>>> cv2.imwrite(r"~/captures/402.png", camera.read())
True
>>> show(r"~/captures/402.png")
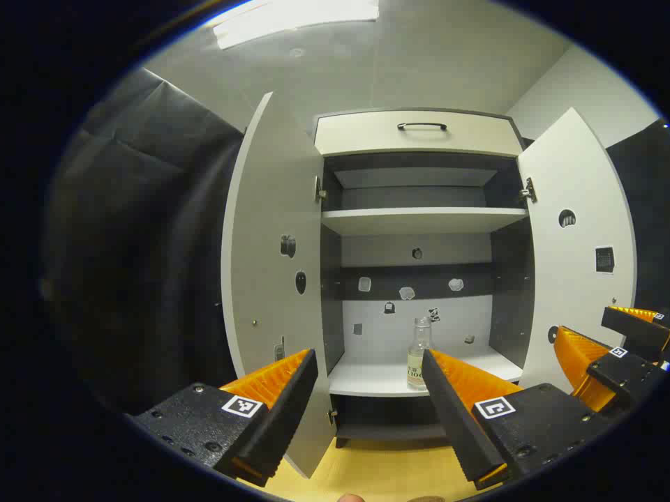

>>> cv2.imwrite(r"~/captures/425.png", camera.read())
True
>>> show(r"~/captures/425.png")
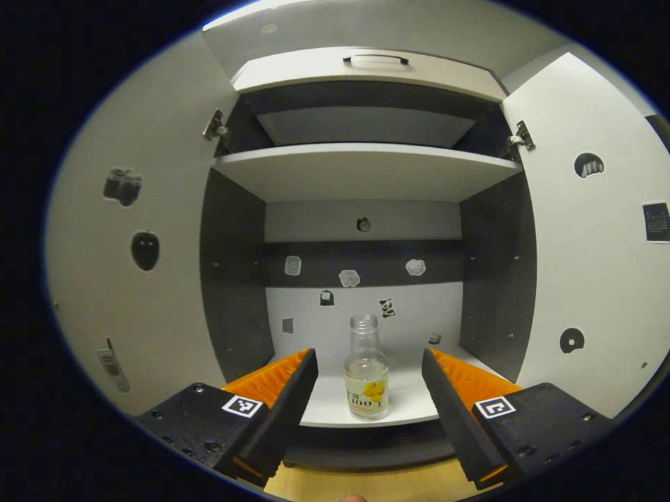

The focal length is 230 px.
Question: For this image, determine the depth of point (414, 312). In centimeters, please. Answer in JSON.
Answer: {"estimate_cm": 49.0}

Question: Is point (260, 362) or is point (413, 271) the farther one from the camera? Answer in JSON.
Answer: {"estimate": "point (413, 271)"}

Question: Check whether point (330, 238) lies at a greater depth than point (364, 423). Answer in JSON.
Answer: {"estimate": true}

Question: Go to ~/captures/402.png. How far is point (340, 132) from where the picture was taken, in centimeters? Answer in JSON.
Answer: {"estimate_cm": 46.8}

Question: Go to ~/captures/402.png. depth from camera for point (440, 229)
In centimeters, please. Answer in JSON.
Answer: {"estimate_cm": 57.3}

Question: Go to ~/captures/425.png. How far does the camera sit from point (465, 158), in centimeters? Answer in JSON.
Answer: {"estimate_cm": 25.8}

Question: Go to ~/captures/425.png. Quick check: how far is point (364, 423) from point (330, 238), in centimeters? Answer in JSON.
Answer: {"estimate_cm": 42.3}

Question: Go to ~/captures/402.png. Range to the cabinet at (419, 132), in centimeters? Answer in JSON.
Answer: {"estimate_cm": 42.0}

